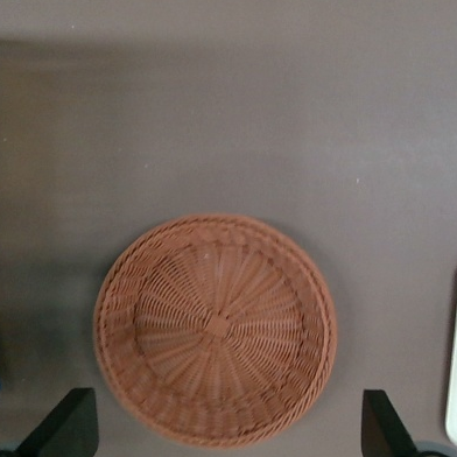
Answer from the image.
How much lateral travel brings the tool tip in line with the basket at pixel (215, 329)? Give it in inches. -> 2.0 in to the left
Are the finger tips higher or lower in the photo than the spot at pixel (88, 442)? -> higher
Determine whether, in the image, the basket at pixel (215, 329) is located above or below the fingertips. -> above
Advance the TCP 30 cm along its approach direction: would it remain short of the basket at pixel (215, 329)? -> yes
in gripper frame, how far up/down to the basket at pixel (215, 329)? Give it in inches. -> 4.6 in down
